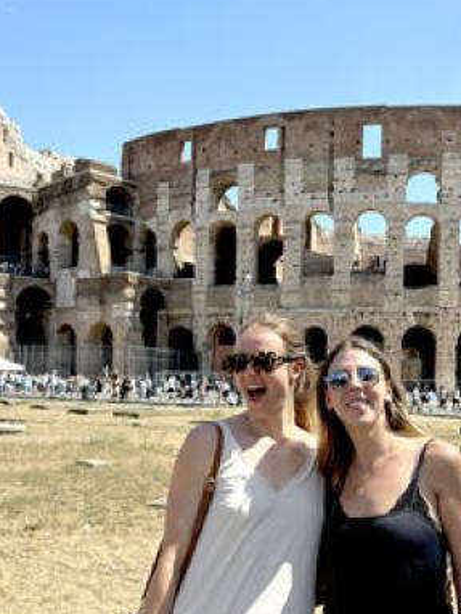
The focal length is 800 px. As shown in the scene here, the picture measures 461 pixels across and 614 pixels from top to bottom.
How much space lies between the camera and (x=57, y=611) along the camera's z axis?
19.0 ft

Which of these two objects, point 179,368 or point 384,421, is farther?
point 179,368

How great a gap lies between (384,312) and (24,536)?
28722 mm

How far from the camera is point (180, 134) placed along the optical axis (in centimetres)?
4133

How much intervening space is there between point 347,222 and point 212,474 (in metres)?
34.9

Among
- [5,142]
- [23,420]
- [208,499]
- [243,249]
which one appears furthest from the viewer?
[5,142]

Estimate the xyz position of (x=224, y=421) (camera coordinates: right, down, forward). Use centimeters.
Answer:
(-2, 30, 210)

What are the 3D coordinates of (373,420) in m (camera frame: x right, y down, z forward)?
(0.38, 0.30, 2.12)

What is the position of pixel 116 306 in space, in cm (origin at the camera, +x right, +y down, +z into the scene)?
(-538, -2, 3797)

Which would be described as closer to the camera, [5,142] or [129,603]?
[129,603]

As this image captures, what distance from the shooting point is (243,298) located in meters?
37.7

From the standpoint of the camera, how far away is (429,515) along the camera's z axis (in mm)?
2013

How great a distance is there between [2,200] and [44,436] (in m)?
31.7

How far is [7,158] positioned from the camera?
48353 mm

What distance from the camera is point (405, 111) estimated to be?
36.0m

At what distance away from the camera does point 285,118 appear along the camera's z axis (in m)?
37.9

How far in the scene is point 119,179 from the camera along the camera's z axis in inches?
1637

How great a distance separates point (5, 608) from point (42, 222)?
39.5 metres

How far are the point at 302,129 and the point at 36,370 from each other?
17.6 m

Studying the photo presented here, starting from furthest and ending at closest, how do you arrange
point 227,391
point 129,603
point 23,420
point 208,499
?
1. point 227,391
2. point 23,420
3. point 129,603
4. point 208,499

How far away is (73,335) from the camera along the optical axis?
41.7 m

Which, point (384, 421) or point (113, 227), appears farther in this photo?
point (113, 227)

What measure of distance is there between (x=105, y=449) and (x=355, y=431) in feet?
45.5
